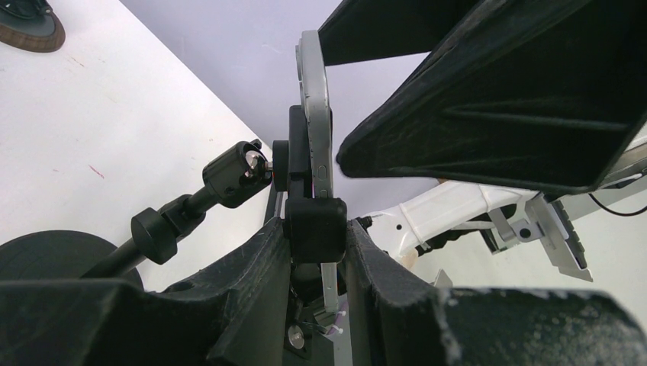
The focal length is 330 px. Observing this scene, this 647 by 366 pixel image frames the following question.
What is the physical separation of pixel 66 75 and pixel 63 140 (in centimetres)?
9.1

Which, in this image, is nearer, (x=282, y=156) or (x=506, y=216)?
(x=282, y=156)

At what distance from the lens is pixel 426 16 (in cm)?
16.9

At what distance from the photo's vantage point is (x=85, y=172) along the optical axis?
0.31 m

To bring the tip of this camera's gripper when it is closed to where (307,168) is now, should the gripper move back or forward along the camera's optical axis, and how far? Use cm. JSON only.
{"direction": "back", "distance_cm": 1.8}

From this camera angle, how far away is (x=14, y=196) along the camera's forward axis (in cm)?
25.2

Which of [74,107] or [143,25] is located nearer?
[74,107]

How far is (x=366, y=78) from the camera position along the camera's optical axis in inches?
24.40

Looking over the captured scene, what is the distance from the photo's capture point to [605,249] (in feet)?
6.62

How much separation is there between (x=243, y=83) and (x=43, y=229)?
43.2 cm

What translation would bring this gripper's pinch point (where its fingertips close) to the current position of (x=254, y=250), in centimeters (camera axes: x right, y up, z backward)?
(-1.8, -0.3, 4.8)

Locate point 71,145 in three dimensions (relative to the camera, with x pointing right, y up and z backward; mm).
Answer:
(-245, 40, -312)

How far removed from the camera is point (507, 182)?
0.10m

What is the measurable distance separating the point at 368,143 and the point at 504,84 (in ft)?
0.14

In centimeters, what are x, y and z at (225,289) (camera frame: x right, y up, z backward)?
(-2.2, -2.2, -6.9)

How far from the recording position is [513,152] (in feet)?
0.34

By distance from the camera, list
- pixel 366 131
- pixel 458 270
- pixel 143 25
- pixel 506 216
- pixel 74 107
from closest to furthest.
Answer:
pixel 366 131
pixel 74 107
pixel 143 25
pixel 506 216
pixel 458 270

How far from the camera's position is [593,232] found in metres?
2.10

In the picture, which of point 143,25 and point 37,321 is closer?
point 37,321

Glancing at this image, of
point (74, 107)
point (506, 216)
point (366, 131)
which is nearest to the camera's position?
point (366, 131)

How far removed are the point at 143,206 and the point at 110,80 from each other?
0.569 feet

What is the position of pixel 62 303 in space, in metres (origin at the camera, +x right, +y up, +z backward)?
(-0.026, -0.012, -0.033)

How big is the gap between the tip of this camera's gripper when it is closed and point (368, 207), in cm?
67.6

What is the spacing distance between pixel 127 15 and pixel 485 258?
264.3cm

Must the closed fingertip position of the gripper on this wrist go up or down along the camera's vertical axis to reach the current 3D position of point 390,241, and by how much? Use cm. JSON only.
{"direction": "down", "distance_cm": 4.9}

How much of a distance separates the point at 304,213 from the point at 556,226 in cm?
65.1

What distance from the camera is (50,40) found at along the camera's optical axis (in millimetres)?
343
